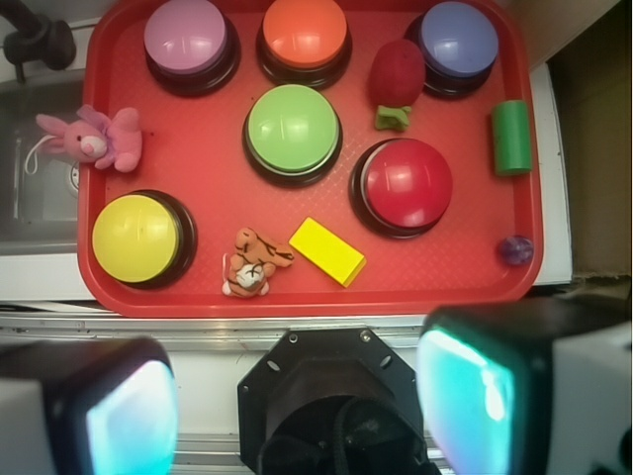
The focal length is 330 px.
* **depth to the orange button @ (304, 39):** 0.258 metres
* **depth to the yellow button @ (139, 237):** 0.252 metres
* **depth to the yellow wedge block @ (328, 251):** 0.276 metres
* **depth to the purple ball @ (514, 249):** 0.276 metres
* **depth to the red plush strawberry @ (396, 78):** 0.254 metres
